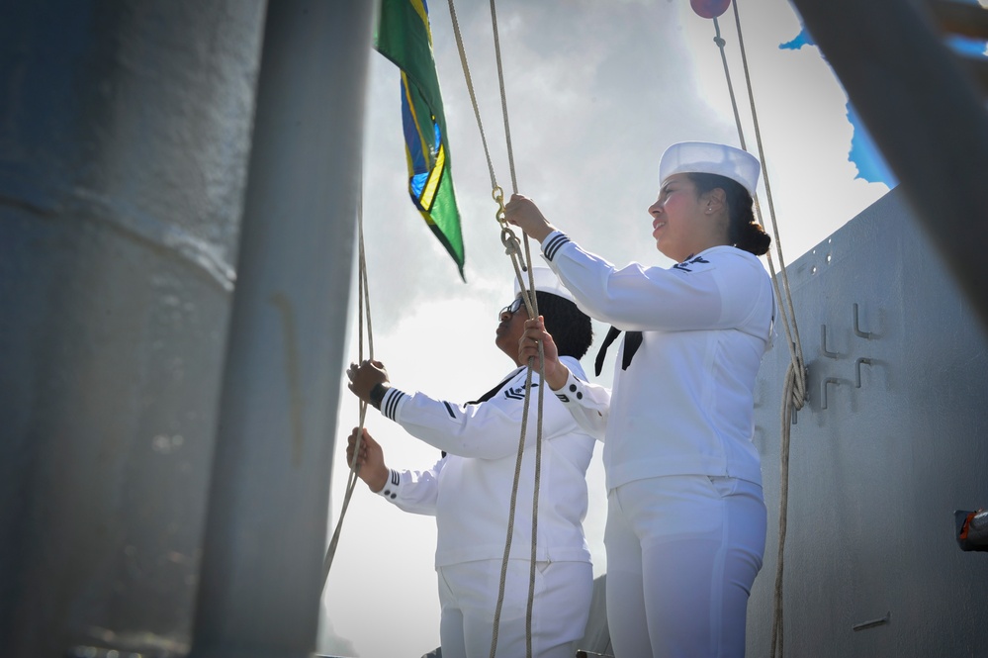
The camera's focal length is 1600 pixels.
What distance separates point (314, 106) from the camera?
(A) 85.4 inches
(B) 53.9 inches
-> (A)
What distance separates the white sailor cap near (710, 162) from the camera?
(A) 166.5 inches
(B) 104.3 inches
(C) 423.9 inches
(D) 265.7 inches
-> (A)
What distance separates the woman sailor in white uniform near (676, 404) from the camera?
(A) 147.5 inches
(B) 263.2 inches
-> (A)
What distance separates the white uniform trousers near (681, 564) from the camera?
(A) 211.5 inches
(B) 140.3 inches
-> (B)
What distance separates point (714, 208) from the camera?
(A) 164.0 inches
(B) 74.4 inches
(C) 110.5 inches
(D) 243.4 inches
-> (A)
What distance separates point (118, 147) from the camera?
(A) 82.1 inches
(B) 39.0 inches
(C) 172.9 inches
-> (A)
